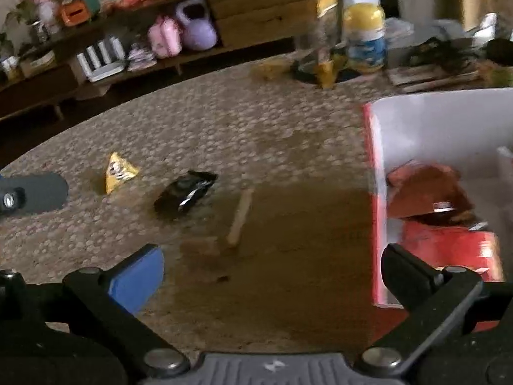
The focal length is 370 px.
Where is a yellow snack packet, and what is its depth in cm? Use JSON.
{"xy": [120, 171], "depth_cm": 49.7}
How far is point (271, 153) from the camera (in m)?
0.48
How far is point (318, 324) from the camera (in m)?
0.29
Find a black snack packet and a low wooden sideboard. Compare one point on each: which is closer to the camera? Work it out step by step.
Black snack packet: pixel (185, 193), depth ≈ 41.7 cm
Low wooden sideboard: pixel (262, 7), depth ≈ 161.4 cm
Comparison: 41.7 < 161.4
Closer to the camera: black snack packet
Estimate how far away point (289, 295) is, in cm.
31.6
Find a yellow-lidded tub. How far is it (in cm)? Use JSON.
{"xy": [364, 37], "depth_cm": 54.0}
